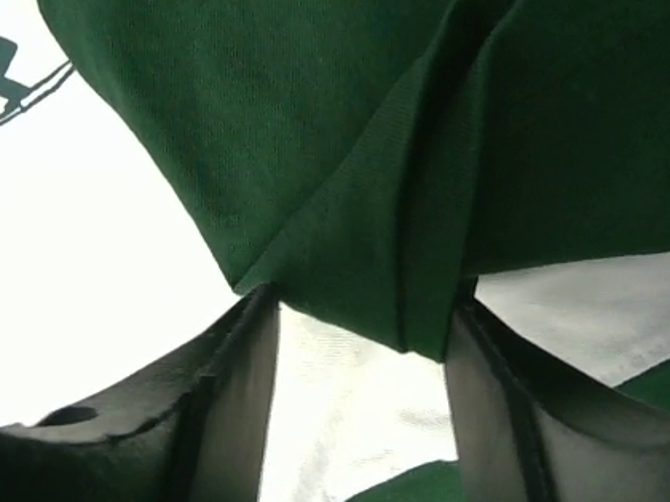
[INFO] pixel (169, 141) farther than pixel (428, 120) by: 38 millimeters
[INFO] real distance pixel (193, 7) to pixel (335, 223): 65 millimeters
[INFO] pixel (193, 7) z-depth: 155 millimeters
